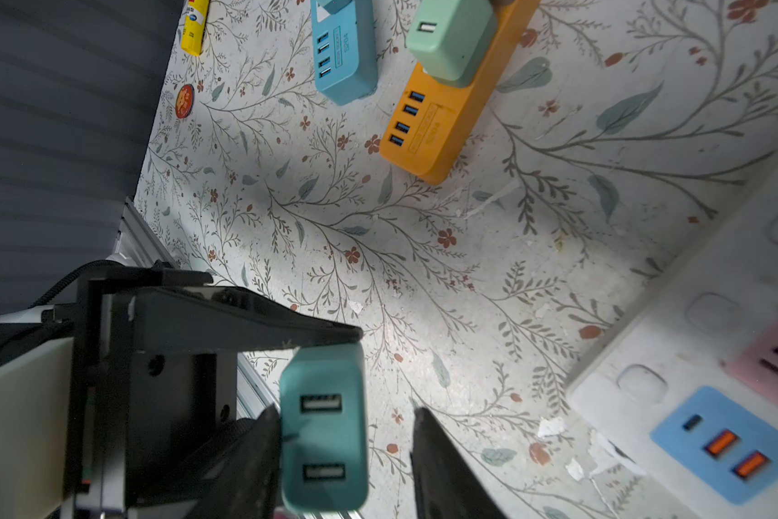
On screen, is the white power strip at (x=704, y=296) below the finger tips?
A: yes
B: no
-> B: no
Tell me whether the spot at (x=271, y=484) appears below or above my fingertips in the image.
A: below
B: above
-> A: below
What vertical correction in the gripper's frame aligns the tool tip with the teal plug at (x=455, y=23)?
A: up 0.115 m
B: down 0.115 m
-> A: up 0.115 m
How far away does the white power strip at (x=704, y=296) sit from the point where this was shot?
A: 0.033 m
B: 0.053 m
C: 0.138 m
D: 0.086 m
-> C: 0.138 m
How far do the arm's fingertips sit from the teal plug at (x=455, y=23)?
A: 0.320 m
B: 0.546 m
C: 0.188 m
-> C: 0.188 m
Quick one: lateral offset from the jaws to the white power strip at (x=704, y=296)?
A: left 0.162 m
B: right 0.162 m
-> B: right 0.162 m
